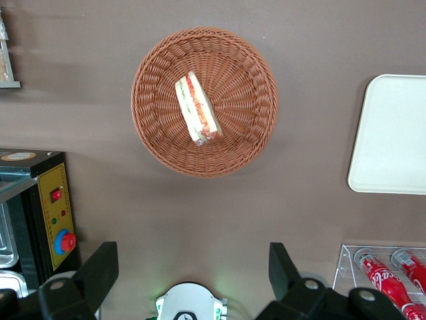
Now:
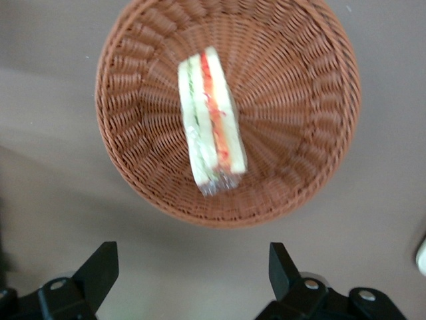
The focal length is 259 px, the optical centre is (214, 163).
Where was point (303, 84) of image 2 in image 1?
[247, 82]
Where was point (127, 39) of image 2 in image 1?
[145, 75]
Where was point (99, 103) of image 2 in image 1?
[134, 112]
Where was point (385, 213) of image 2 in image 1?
[319, 154]
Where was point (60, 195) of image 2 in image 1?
[111, 179]
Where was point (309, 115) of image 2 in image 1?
[255, 100]
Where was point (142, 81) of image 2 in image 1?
[155, 96]
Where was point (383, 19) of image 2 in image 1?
[283, 40]
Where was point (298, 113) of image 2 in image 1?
[248, 100]
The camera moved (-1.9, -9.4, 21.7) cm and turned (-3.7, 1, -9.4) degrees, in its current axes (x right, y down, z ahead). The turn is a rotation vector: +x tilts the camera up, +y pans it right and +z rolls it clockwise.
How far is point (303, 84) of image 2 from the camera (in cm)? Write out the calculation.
Match in image 1: (247, 82)
Lens distortion: small
Corrected for the turn = (247, 82) rotated by (3.7, -1, 9.4) degrees = (258, 70)
Shift in x = 258 - 303 = -45 px
Pixels from centre = 258 - 214 = 44 px
Depth = (focal length * move right - pixels from centre * move ahead) / shift = (259 * (-1.9) - 44 * 21.7) / (-45) = (-492.1 - 954.8) / (-45) = -1446.9 / (-45) = 32.2 cm
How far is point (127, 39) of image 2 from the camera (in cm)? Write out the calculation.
Match in image 1: (145, 75)
Lens distortion: small
Corrected for the turn = (145, 75) rotated by (3.7, -1, 9.4) degrees = (155, 45)
Shift in x = 155 - 127 = 28 px
Pixels from centre = 155 - 214 = -59 px
Depth = (focal length * move right - pixels from centre * move ahead) / shift = (259 * (-1.9) - (-59) * 21.7) / 28 = (-492.1 - (-1280.3)) / 28 = 788.2 / 28 = 28.2 cm
